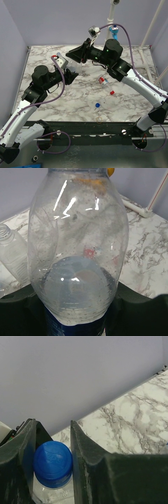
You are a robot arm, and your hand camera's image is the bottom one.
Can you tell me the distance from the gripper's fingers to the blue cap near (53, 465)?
Roughly 45 mm

